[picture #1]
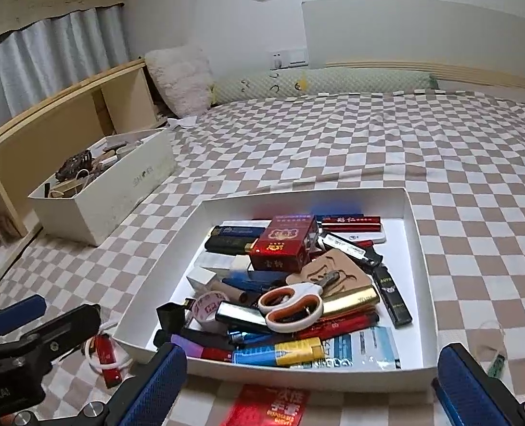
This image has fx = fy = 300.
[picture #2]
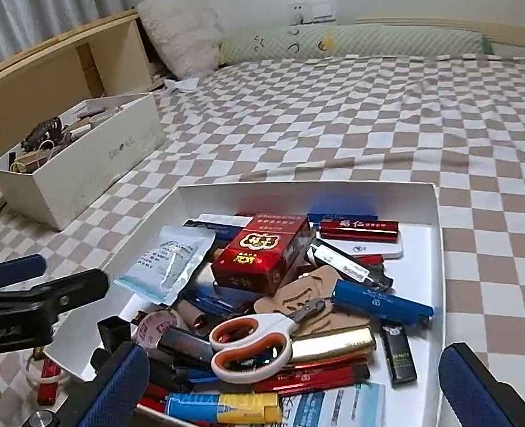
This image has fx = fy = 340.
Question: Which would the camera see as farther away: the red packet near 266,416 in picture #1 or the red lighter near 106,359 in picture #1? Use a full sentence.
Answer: Of the red packet near 266,416 in picture #1 and the red lighter near 106,359 in picture #1, the one with the larger depth is the red lighter.

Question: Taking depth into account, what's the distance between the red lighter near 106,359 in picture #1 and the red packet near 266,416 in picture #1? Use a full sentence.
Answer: The vector from the red lighter near 106,359 in picture #1 to the red packet near 266,416 in picture #1 has a length of 8.2 in.

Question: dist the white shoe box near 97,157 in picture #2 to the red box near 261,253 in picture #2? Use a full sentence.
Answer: The Euclidean distance from the white shoe box near 97,157 in picture #2 to the red box near 261,253 in picture #2 measures 16.7 in.

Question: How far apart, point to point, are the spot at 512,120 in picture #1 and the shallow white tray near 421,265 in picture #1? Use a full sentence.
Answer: In the real scene, the spot at 512,120 in picture #1 and the shallow white tray near 421,265 in picture #1 are separated by 30.0 in, point to point.

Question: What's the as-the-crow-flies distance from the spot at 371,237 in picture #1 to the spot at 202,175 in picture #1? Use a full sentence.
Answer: The distance separating the spot at 371,237 in picture #1 and the spot at 202,175 in picture #1 is roughly 16.9 in.

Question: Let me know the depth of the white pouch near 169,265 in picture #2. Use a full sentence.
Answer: As far as I can tell, the white pouch near 169,265 in picture #2 is 12.2 in from the camera.

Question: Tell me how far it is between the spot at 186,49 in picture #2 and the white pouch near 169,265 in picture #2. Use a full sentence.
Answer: A string stretched from the spot at 186,49 in picture #2 to the white pouch near 169,265 in picture #2 would measure 36.3 in.

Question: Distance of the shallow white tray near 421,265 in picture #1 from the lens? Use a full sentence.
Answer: Seen from the camera, the shallow white tray near 421,265 in picture #1 lies at a depth of 10.1 in.

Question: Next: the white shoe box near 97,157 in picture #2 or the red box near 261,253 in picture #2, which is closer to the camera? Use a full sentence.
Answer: In the comparison between the white shoe box near 97,157 in picture #2 and the red box near 261,253 in picture #2, the closer to the camera is the red box.

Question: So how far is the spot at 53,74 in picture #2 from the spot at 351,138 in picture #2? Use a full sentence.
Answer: The vector from the spot at 53,74 in picture #2 to the spot at 351,138 in picture #2 has a length of 40.6 in.

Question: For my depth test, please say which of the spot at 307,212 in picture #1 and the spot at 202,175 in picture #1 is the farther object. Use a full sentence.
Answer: Looking at the spot at 307,212 in picture #1 and the spot at 202,175 in picture #1, the one further back is the spot at 202,175 in picture #1.

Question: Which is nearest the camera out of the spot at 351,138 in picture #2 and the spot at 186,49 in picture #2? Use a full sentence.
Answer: Between the spot at 186,49 in picture #2 and the spot at 351,138 in picture #2, the nearer to the camera turns out to be the spot at 351,138 in picture #2.

